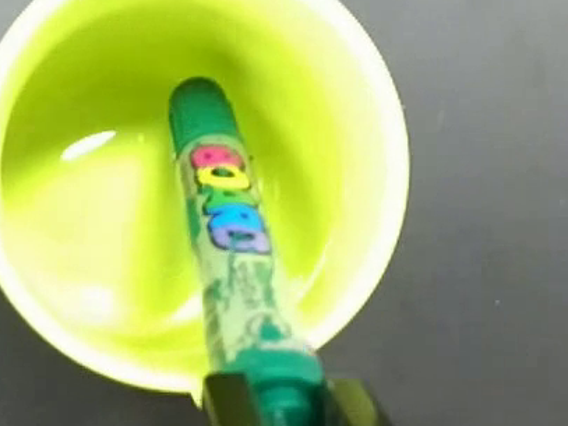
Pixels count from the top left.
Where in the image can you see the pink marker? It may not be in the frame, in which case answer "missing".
missing
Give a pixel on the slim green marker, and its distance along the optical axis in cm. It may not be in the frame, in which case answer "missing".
x=236, y=253, 20.1 cm
